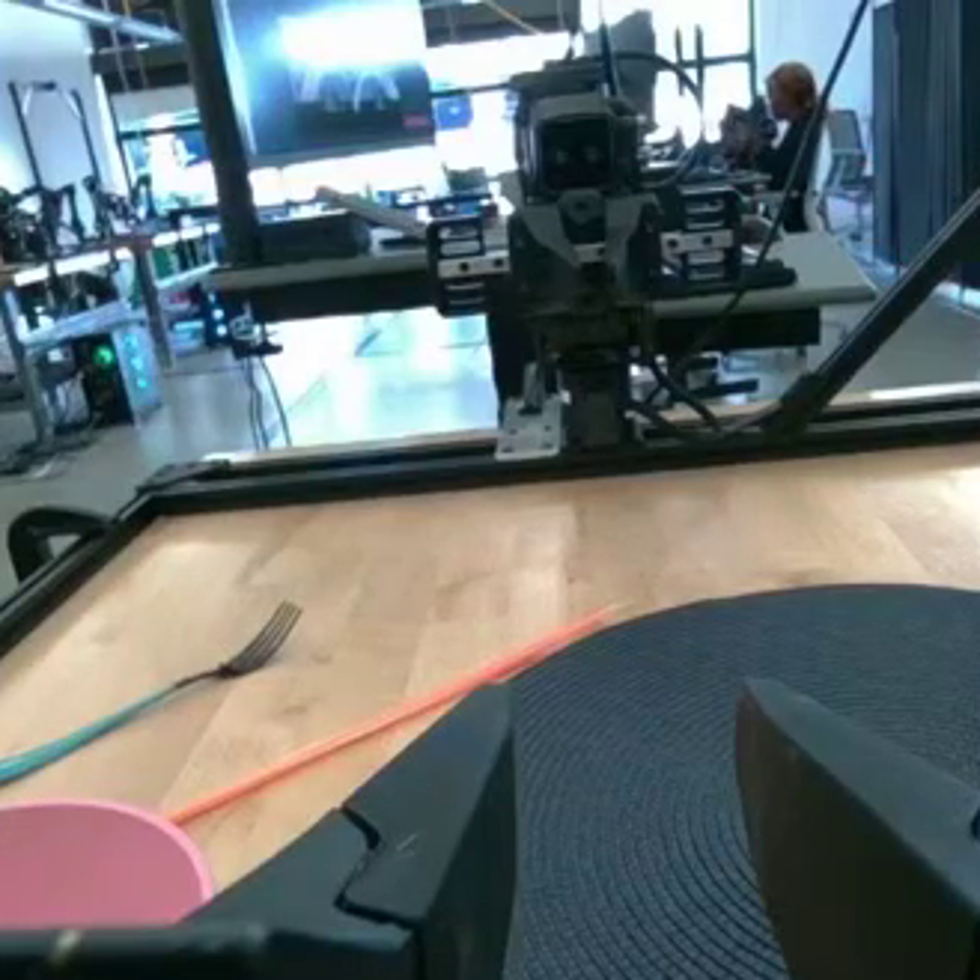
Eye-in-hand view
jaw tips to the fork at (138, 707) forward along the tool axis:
33.4 centimetres.
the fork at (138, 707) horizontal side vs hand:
Left.
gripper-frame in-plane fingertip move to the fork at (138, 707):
21.0 centimetres left, 18.8 centimetres down.
